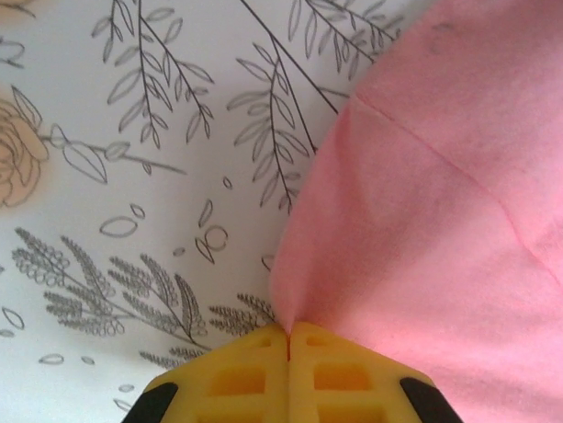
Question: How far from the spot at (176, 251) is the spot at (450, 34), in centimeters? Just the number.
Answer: 8.2

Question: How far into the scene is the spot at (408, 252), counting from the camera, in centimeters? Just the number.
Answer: 8.7

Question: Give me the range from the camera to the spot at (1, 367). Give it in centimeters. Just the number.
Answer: 9.2

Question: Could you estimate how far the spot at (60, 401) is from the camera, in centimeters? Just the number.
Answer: 9.5

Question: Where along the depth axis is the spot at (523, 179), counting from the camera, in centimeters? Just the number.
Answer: 8.5

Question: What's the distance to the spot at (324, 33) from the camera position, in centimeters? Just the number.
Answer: 8.1

